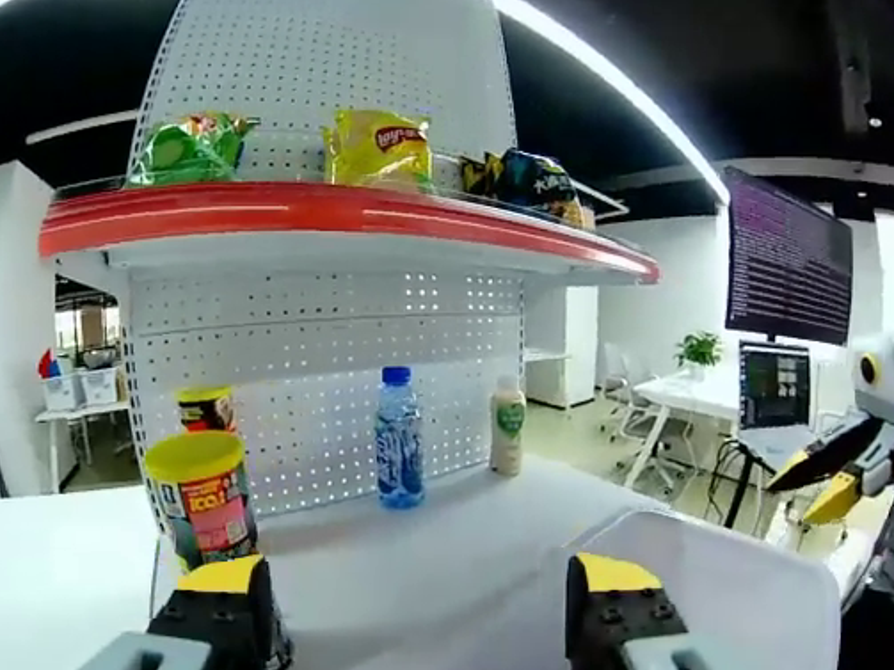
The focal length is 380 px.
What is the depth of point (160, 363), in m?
0.422
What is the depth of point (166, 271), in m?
0.369
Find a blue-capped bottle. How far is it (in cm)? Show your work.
Location: (399, 411)
Edge pixels: (395, 366), (401, 506)
Size in the image = √((401 − 395)² + (506 − 366)²) = 140 px
Physical size ≈ 20.4 cm
Distance = focal length × physical size ÷ size in the image = 380 × 20.4 ÷ 140 = 55.4 cm
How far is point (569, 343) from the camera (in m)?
4.189
